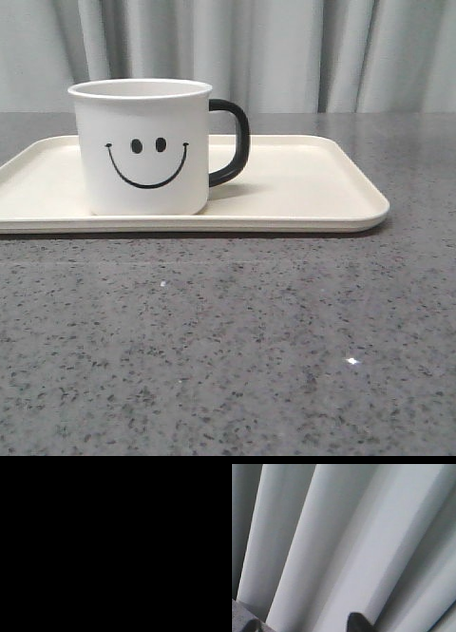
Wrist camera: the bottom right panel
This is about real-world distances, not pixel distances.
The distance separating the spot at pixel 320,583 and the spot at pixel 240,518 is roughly 0.188 meters.
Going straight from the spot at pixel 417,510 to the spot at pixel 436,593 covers 0.119 meters.
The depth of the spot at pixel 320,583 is 0.596 meters.
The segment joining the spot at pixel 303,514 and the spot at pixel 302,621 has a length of 0.244 meters.
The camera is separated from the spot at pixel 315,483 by 0.472 meters.
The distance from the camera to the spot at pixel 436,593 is 0.472 meters.
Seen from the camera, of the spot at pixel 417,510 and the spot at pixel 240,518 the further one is the spot at pixel 240,518.
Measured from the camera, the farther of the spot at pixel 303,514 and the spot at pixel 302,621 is the spot at pixel 302,621.
